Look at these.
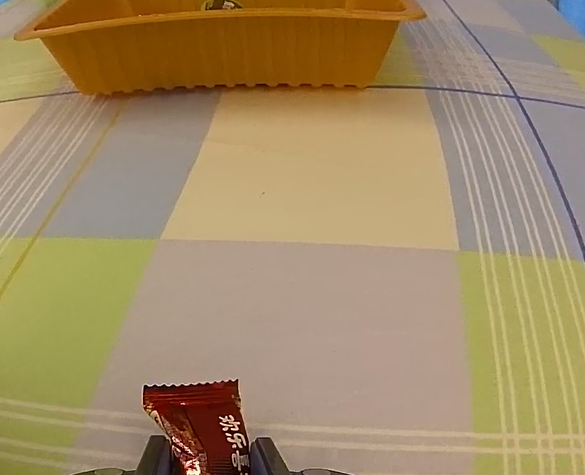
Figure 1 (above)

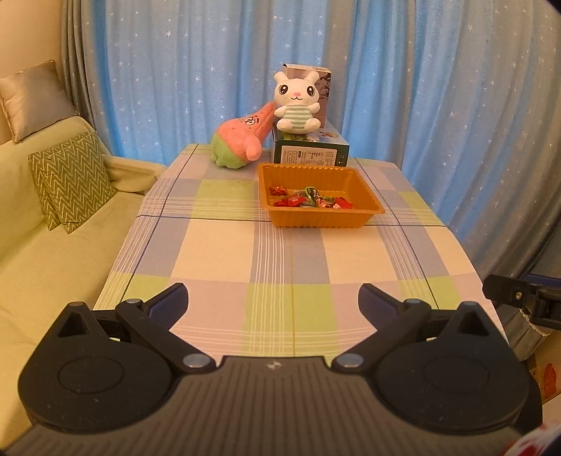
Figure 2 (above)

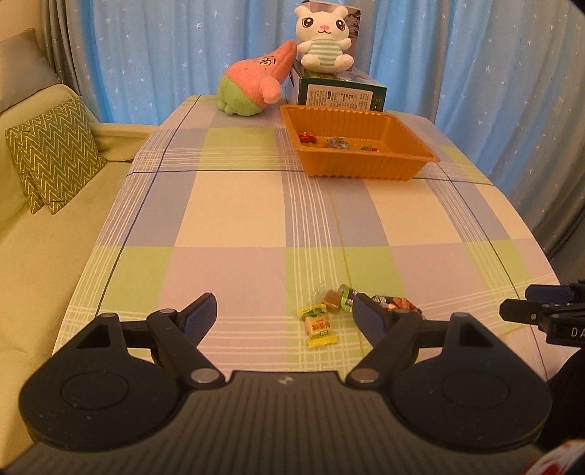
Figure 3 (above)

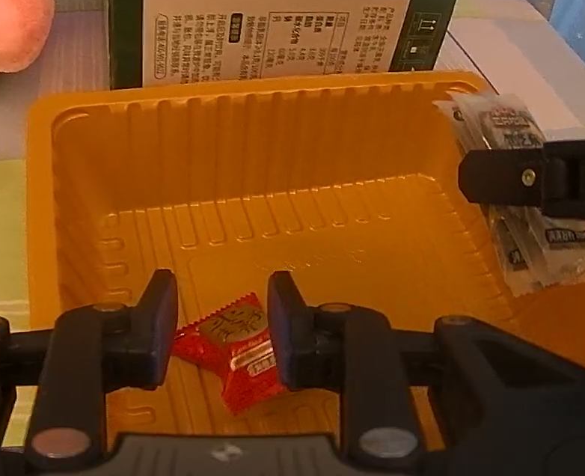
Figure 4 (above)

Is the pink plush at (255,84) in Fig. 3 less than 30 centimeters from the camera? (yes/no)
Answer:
no
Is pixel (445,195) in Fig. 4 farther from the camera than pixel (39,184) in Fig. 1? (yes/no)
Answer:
yes
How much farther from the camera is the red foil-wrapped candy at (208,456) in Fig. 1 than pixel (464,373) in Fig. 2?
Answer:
8.6 centimeters
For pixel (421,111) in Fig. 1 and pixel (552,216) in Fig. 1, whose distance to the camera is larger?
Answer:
pixel (421,111) in Fig. 1
